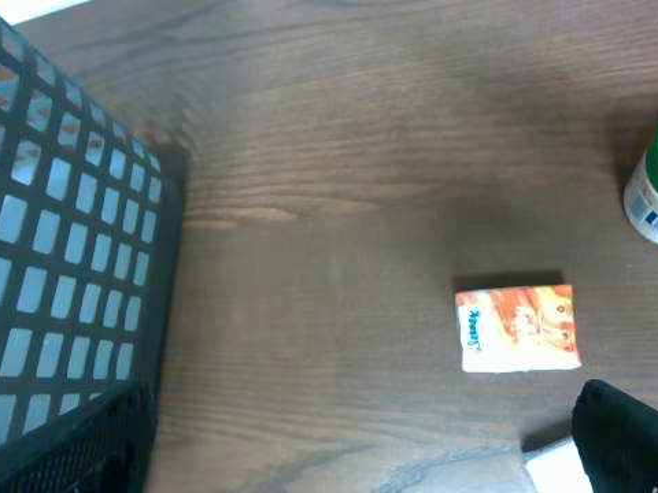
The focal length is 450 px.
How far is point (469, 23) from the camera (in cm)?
39.5
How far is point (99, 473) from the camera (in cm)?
8.1
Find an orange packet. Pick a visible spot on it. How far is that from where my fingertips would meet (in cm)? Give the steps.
Where the fingertips would meet: at (356, 404), depth ≈ 9.5 cm
Orange packet: at (517, 330), depth ≈ 27.9 cm
Ahead = object depth - fingertip depth = 27.9 - 9.5 = 18.4 cm
Right of the fingertips ≈ 9.9 cm
Down from the fingertips ≈ 1.9 cm
Straight-line distance = √(ahead² + right² + down²) = √(18.4² + 9.9² + 1.9²) = 21.0 cm
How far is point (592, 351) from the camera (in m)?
0.292
